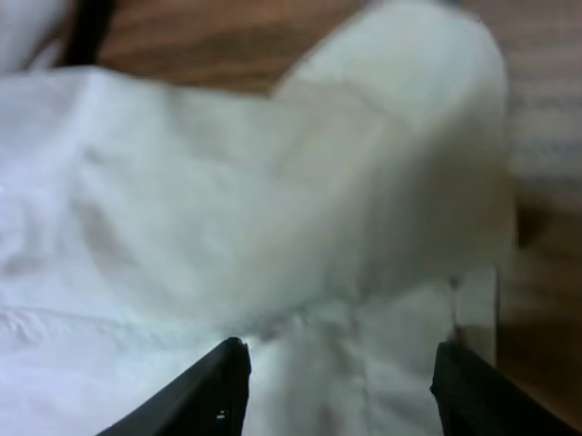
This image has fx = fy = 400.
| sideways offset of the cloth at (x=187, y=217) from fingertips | Left by 53 mm |
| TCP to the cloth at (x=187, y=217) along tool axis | 50 mm |
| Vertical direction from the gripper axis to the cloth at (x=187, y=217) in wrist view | Up |
